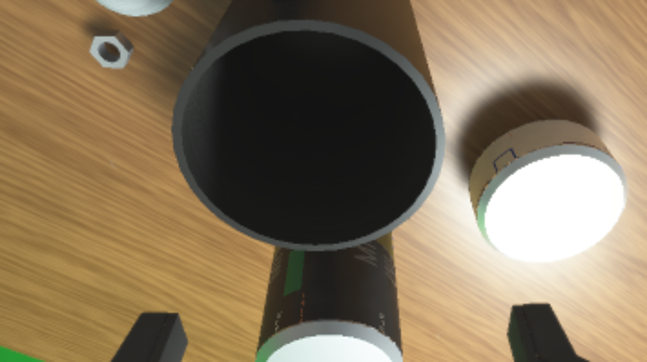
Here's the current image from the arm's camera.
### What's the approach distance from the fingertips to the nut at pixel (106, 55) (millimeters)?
163mm

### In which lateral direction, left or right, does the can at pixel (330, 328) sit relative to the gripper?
left

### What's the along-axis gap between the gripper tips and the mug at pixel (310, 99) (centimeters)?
16.7cm

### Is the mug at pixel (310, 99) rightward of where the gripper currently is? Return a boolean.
false

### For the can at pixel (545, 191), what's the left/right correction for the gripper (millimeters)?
100mm to the right

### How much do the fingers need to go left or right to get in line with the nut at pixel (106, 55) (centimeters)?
12.6cm to the left

